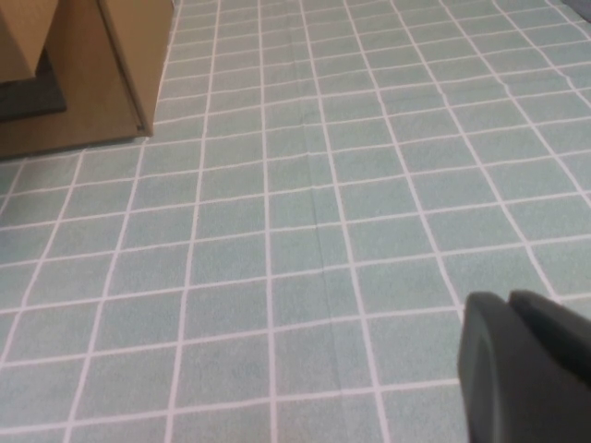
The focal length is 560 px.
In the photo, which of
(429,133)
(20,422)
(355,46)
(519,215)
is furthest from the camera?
(355,46)

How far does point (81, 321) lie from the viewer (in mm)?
309

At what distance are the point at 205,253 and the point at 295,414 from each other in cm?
12.5

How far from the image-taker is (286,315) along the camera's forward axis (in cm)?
29.7

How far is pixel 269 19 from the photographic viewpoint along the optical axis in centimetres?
61.5

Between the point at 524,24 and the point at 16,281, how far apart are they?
1.620 feet

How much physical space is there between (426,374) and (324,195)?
0.149m

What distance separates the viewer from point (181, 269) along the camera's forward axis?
332 millimetres

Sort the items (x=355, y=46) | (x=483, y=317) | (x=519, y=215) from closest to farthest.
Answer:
(x=483, y=317)
(x=519, y=215)
(x=355, y=46)

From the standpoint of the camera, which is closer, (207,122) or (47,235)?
(47,235)

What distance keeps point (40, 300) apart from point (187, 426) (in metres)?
0.129

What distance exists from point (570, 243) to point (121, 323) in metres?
0.252

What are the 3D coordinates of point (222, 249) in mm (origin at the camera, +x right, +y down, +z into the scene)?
(-41, 13, 342)

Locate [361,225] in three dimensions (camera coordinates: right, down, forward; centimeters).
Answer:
(4.6, -0.1, 34.6)

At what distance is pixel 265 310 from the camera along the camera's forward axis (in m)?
0.302

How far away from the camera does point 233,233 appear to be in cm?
35.4

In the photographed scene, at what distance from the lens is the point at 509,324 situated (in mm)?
90

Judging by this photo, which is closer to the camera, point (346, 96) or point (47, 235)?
point (47, 235)

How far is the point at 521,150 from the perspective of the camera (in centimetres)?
38.6

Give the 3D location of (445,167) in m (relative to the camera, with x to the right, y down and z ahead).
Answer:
(0.107, -0.041, 0.381)

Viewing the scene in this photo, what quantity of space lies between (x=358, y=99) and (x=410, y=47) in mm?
104

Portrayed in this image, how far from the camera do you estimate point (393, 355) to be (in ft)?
0.889
